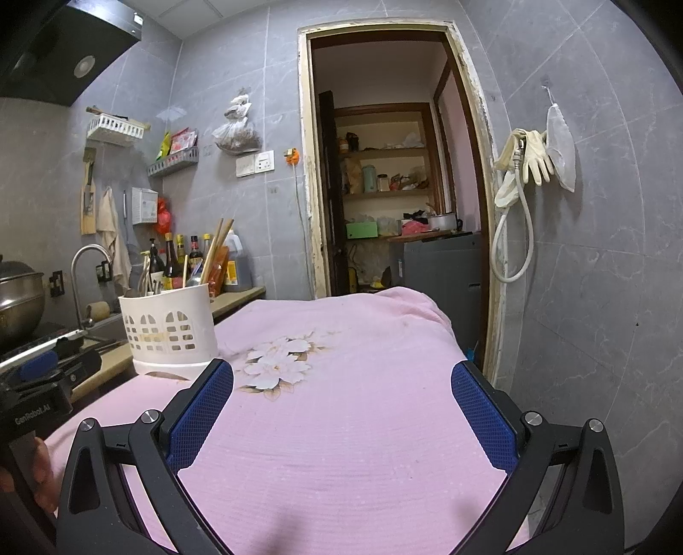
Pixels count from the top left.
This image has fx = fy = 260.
Q1. I'd like the distance from the camera to the caddy located at (169, 325). I need it in cm. Leave out the unit.
A1. 30.7

Q2. Estimate, in the real 3D scene, the distance from the caddy located at (169, 325) to pixel (401, 195). I need it in cm. Leave out the unit.
A2. 218.3

Q3. What's nearer the camera in this picture, pixel (166, 144) or pixel (377, 124)?
A3. pixel (166, 144)

